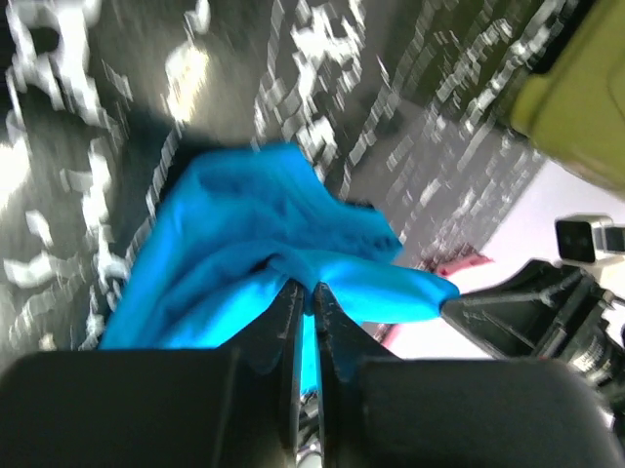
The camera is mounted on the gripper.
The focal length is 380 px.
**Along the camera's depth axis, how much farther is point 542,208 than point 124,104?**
It's 21.7 inches farther away.

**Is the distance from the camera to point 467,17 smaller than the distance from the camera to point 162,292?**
No

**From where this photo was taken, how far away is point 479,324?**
Somewhere near 12.1 inches.

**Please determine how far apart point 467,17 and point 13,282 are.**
Straight line: 11.4 inches.

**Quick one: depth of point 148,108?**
Point 148,108 sits about 5.7 inches away.

